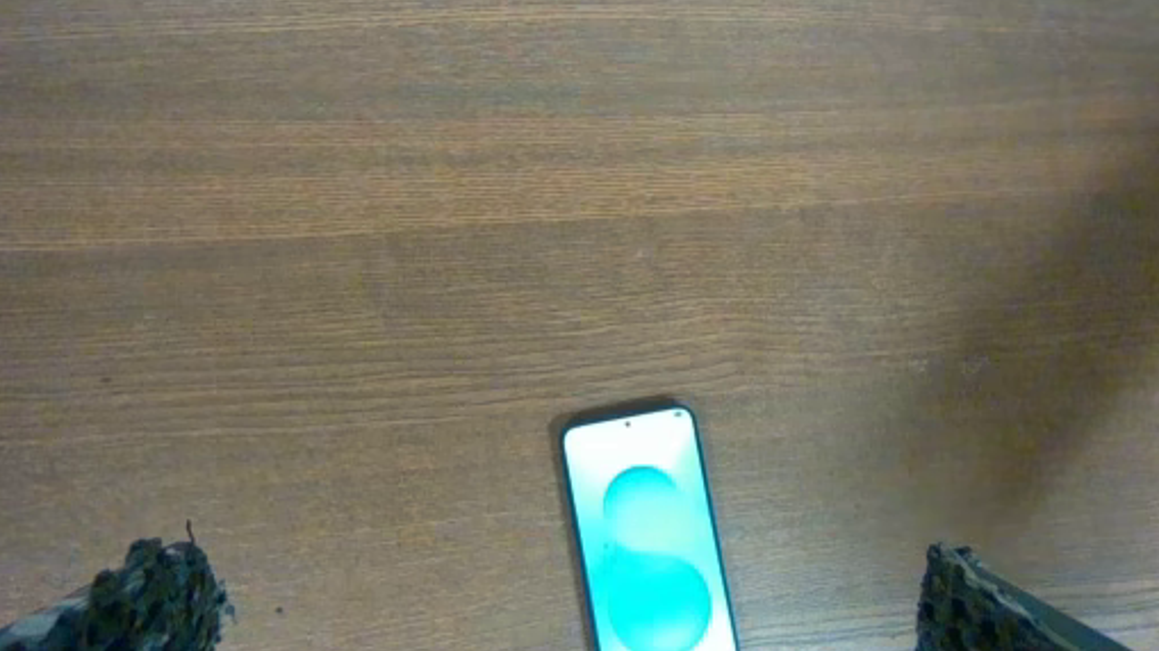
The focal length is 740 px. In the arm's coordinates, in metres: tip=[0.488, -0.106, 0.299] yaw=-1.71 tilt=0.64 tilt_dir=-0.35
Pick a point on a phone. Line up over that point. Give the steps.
Phone: at (663, 627)
Spot straight below the gripper: (487, 488)
Gap right in the image ~ 0.095 m
Gap up in the image ~ -0.072 m
Image right, in the arm's axes = (cos(yaw), sin(yaw)) = (cos(-1.71), sin(-1.71)) = (-0.139, -0.990)
Image up, in the arm's axes = (-sin(yaw), cos(yaw)) = (0.990, -0.139)
Move = gap right * image right + gap up * image up = 0.095 * (-0.139, -0.990) + (-0.072) * (0.990, -0.139) = (-0.084, -0.084) m
Goal = tip + move = (0.488, -0.106) + (-0.084, -0.084) = (0.404, -0.190) m
Distance to move = sqrt((-0.084)**2 + (-0.084)**2) = 0.119 m
Lined up to begin with (within 0.02 m)? 0.119 >= 0.02, so no
